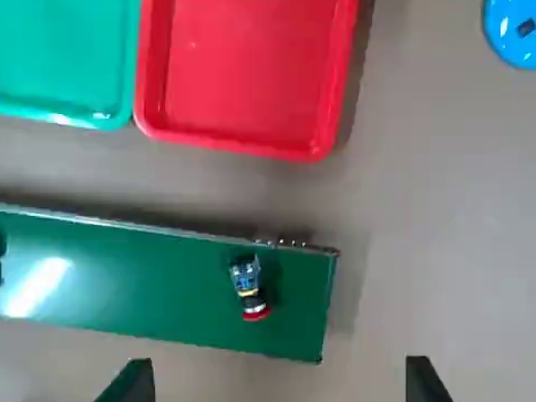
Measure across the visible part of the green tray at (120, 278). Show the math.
Actual size ≈ 42.9 cm
Edges: (1, 259), (328, 306)
Size in pixels = √((328 − 1)² + (306 − 259)²) = 330 px
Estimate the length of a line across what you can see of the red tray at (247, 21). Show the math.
Actual size ≈ 26.1 cm
Edges: (141, 35), (349, 52)
Size in pixels = √((349 − 141)² + (52 − 35)²) = 209 px
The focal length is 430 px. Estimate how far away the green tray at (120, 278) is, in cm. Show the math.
Depth = focal length × actual size / size in pixels = 430 × 42.9 / 330 = 55.9 cm
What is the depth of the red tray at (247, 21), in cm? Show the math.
Depth = focal length × actual size / size in pixels = 430 × 26.1 / 209 = 53.7 cm
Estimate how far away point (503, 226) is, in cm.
60.9
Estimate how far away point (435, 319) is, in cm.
63.9
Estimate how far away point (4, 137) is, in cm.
58.9
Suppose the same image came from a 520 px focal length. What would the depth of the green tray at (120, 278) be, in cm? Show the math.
Depth = focal length × actual size / size in pixels = 520 × 42.9 / 330 = 67.6 cm
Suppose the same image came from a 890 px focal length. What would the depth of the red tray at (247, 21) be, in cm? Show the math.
Depth = focal length × actual size / size in pixels = 890 × 26.1 / 209 = 111.1 cm
